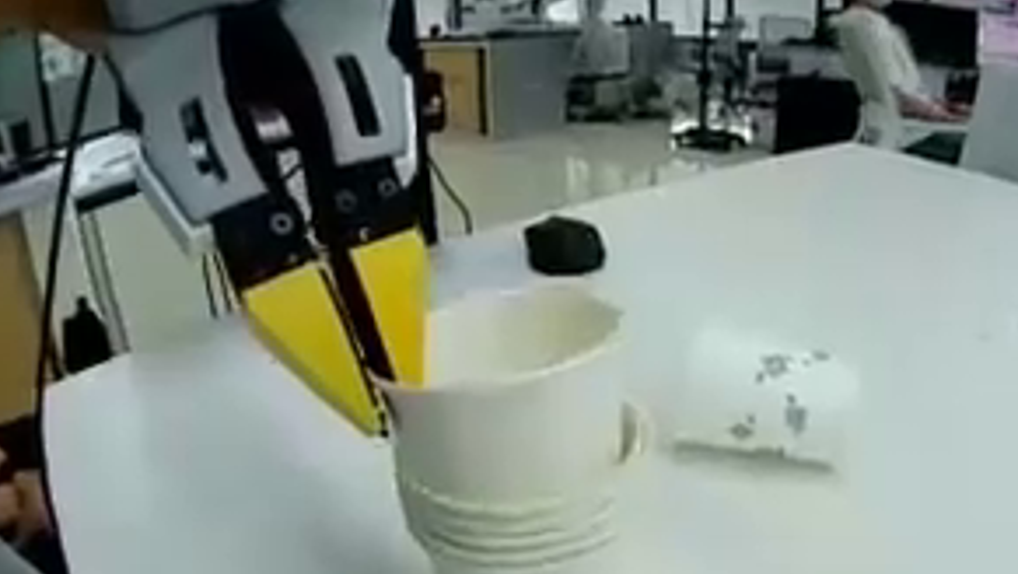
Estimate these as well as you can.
Fingers open to 5 inches. Is the paper cup near (x=760, y=400) narrow enough for them? Return a boolean.
true

Is the top cup near (x=519, y=411) too wide to fit in a gripper that opens to 1.7 inches? Return a boolean.
true

Toward which side of the frame must the paper cup near (x=760, y=400) be moved to get to the top cup near (x=519, y=411)? Say left or right.
left

Destination is the paper cup near (x=760, y=400). Moving the top cup near (x=519, y=411) there: closer to the camera or farther from the camera?
farther

